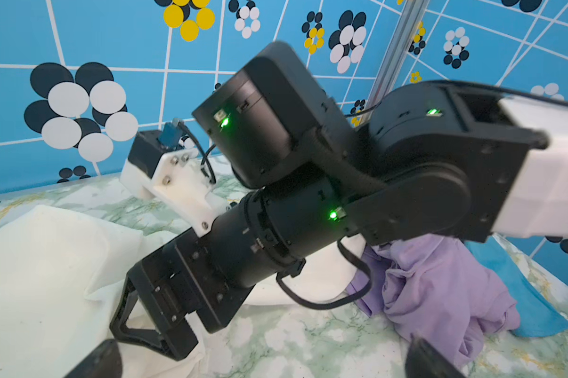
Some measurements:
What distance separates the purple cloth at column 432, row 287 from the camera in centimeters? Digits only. 40.2
